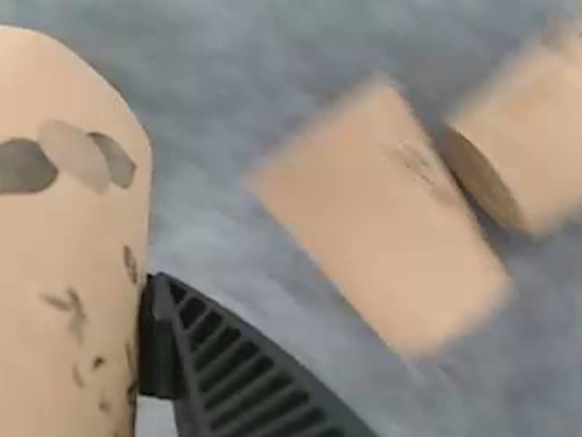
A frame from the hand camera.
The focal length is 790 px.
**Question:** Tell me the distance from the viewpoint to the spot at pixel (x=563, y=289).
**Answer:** The spot at pixel (x=563, y=289) lies at roughly 13.7in from the camera.

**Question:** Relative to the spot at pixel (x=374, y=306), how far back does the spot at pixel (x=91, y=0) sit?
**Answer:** Subtracting the depth of the spot at pixel (x=374, y=306) from that of the spot at pixel (x=91, y=0) gives 2.3in.

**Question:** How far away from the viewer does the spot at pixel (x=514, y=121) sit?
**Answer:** The spot at pixel (x=514, y=121) sits 12.1in from the camera.

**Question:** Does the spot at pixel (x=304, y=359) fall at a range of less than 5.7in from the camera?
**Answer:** No

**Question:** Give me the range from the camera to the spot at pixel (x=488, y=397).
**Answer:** The estimated depth of the spot at pixel (x=488, y=397) from the camera is 13.3in.

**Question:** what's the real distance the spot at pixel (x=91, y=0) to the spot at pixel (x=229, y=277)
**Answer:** Between the spot at pixel (x=91, y=0) and the spot at pixel (x=229, y=277), the distance is 5.9in.

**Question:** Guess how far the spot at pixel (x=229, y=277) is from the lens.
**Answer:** The camera sees the spot at pixel (x=229, y=277) at a depth of 13.5in.

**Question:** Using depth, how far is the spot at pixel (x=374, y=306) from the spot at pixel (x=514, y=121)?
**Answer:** The spot at pixel (x=514, y=121) lies at a distance from the spot at pixel (x=374, y=306) of about 3.5in.

